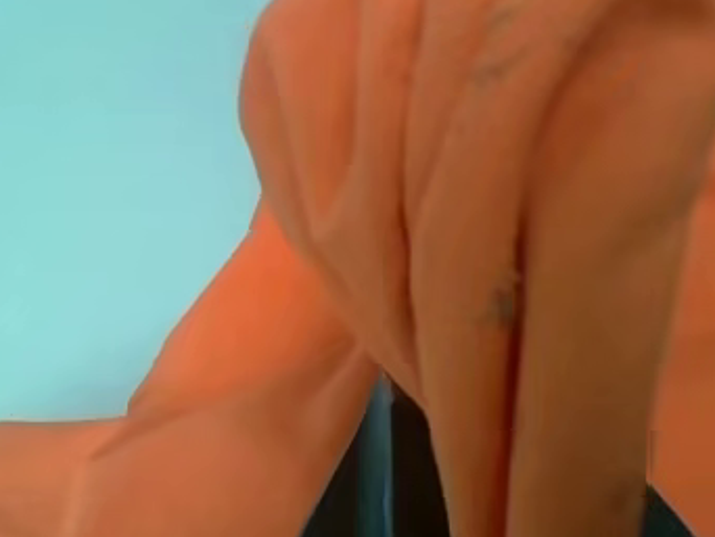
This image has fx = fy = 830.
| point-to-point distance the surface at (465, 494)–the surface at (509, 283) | 16 millimeters |
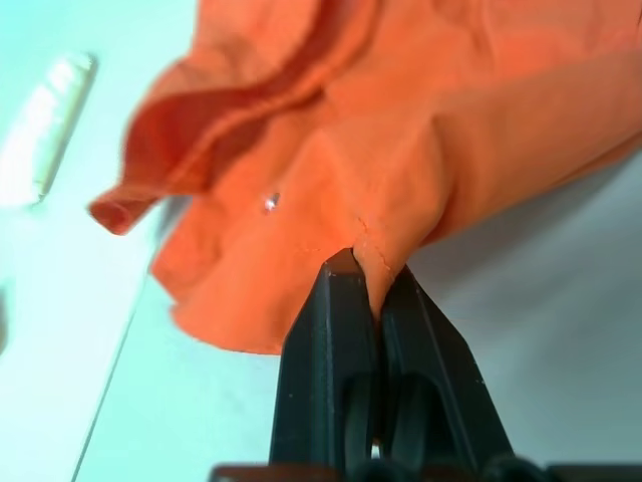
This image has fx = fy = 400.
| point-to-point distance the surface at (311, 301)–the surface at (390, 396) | 21 millimeters |
